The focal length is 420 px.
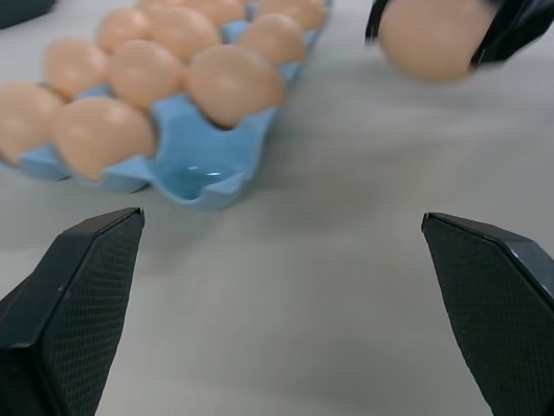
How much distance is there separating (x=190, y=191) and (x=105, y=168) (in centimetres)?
3.4

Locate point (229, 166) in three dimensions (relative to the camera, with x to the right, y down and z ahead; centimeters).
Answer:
(-2.0, -1.8, 17.4)

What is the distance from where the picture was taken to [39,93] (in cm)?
17.1

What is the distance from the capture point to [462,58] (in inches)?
6.75

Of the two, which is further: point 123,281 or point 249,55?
point 249,55

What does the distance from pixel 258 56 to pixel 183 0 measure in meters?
0.109

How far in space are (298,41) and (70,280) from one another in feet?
0.573

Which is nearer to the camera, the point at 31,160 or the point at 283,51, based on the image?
the point at 31,160

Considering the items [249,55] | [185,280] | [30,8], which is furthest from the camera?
[30,8]

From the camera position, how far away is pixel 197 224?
166 mm

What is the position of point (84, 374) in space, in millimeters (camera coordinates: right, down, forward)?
(-31, 27, 66)

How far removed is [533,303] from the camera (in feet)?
0.215

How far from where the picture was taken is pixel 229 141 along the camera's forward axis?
0.568 feet

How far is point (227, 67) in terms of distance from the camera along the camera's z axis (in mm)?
172

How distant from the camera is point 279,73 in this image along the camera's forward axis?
0.593ft

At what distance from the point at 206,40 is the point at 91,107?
8.2 centimetres

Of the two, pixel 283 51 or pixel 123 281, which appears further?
pixel 283 51

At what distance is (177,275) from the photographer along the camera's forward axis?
0.145m

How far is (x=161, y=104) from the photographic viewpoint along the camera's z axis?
0.173m

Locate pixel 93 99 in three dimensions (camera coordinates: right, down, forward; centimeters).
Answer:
(-7.2, -4.3, 15.8)

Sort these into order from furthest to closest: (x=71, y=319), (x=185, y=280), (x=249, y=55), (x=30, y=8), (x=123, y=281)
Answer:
1. (x=30, y=8)
2. (x=249, y=55)
3. (x=185, y=280)
4. (x=123, y=281)
5. (x=71, y=319)

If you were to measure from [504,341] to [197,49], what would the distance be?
18.8 centimetres
